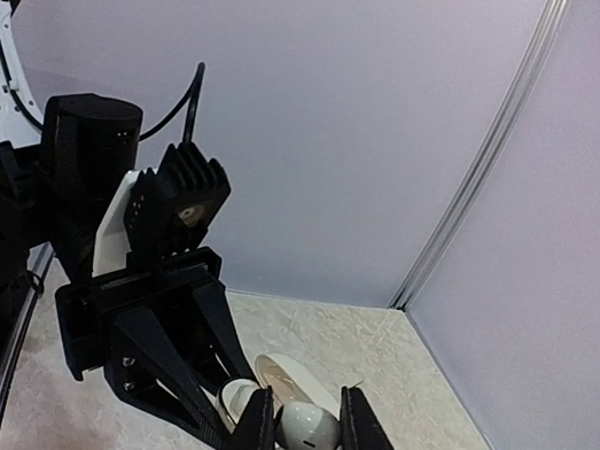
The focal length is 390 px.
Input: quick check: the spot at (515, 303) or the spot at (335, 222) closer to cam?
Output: The spot at (515, 303), I think.
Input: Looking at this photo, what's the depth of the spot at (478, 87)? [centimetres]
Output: I'd say 65.4 cm.
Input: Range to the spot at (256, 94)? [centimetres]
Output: It's about 56.5 cm away.
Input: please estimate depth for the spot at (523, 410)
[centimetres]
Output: Around 53.0 cm.
